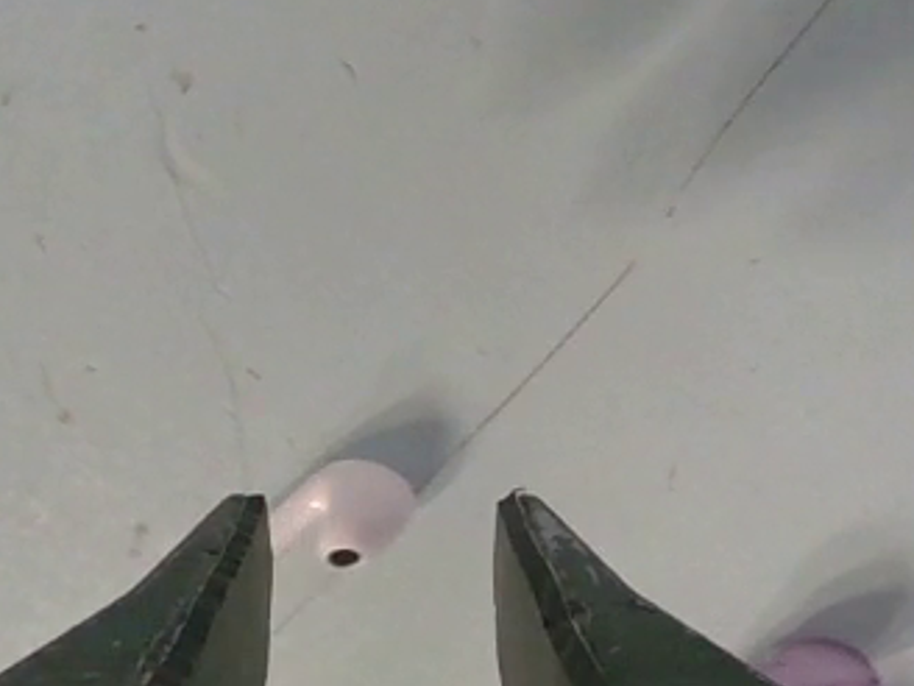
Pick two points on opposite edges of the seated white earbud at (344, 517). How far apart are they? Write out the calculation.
Physical size ~ 1.7 cm
Opposite edges: (307, 480), (378, 551)
Size in the image = sqrt((378 - 307)**2 + (551 - 480)**2) = 100 px
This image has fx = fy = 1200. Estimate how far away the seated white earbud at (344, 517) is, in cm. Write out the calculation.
Distance = focal length * physical size / size in the image = 1200 * 1.7 / 100 = 20.4 cm
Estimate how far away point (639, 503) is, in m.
0.19
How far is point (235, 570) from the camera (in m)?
0.11
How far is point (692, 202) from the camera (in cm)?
17.3
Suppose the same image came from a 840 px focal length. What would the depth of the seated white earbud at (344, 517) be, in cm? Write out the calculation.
Distance = focal length * physical size / size in the image = 840 * 1.7 / 100 = 14.3 cm
